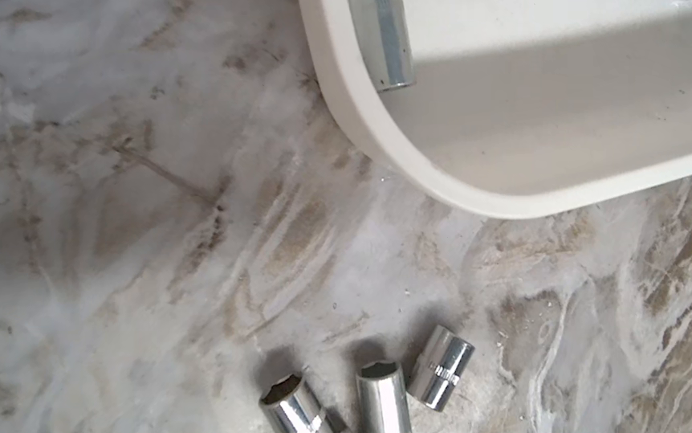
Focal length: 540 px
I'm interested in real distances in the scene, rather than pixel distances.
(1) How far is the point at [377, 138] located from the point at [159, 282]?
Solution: They're about 0.090 m apart.
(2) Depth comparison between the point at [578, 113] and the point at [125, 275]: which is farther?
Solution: I think the point at [578, 113].
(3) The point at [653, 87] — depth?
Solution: Maybe 0.216 m.
